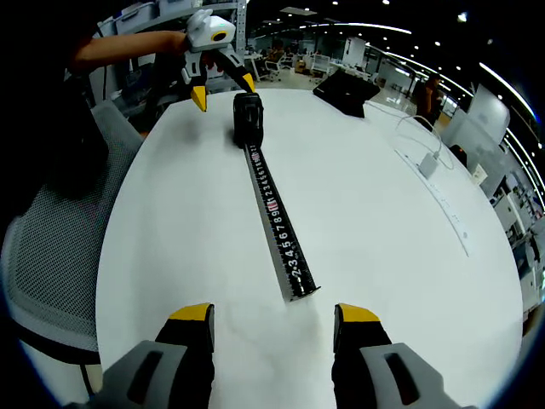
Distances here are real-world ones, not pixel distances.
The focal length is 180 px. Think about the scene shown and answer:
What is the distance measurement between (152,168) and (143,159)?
0.05 metres

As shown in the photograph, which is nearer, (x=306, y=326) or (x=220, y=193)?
(x=306, y=326)

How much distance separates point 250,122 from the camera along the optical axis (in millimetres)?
251

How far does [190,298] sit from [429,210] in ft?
1.26

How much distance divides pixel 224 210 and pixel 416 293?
25.9cm

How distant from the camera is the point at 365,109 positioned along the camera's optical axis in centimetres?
51.8

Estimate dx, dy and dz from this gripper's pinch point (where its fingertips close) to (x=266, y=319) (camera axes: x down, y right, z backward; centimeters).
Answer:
(2.8, -1.1, -1.5)

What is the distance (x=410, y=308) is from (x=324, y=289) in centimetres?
11.4

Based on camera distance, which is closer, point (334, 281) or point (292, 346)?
point (292, 346)

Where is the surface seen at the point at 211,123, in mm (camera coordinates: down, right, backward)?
(-208, -140, -347)

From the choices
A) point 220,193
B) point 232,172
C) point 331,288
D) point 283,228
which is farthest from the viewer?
point 232,172

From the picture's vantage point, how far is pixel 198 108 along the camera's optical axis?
1.356ft

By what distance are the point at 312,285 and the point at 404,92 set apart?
6036mm

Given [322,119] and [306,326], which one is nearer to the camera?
[306,326]

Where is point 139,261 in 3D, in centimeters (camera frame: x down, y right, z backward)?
(5.0, -15.2, -15.7)

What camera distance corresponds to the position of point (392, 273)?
6.69 inches

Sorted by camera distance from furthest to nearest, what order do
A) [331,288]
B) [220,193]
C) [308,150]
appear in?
[308,150], [220,193], [331,288]

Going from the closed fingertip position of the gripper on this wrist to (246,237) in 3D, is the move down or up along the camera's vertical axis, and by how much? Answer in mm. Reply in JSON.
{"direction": "up", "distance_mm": 40}

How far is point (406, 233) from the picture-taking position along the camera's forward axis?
0.21m

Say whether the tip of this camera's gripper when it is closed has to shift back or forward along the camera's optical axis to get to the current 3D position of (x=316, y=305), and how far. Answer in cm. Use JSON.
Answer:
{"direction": "forward", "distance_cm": 2.4}

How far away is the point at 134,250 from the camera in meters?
0.16

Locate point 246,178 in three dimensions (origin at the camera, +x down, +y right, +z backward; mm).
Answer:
(-51, -38, -240)

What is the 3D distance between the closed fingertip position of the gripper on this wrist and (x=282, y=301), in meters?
0.03

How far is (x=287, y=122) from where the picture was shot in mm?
357

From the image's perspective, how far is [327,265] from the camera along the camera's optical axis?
0.572 feet

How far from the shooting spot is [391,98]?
3.39m

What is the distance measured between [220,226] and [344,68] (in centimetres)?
512.8
